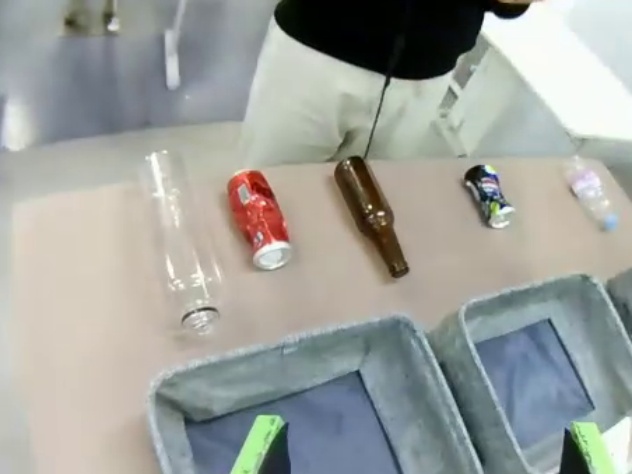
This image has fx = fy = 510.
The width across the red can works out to 6.0 centimetres.
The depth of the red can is 60.9 centimetres.
